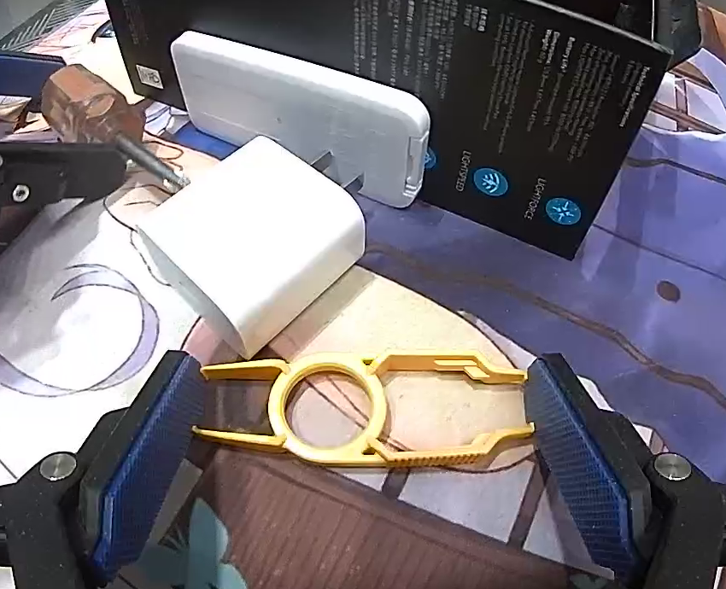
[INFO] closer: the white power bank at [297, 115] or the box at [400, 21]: box
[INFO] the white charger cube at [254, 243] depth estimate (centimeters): 12
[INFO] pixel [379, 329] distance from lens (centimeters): 14
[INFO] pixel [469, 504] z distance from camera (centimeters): 11
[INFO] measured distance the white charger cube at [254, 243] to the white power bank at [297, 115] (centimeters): 5
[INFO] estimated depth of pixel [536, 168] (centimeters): 13
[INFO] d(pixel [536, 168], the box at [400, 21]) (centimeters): 5
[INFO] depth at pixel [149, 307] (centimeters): 14
